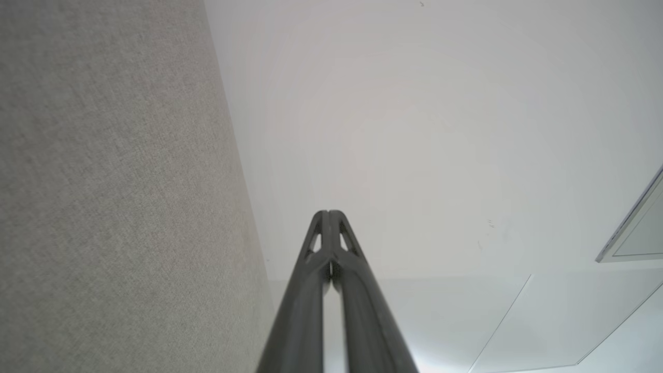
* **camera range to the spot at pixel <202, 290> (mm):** 256
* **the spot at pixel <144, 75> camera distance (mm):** 195
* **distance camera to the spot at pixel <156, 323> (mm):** 196
